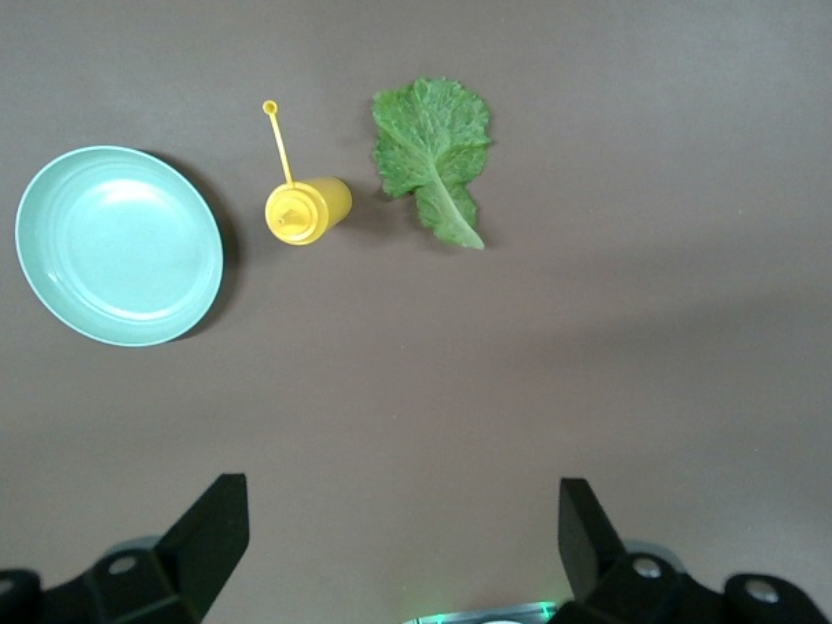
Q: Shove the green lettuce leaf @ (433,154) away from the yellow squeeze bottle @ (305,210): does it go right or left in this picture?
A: right
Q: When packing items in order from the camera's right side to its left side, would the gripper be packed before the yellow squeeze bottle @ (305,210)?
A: yes
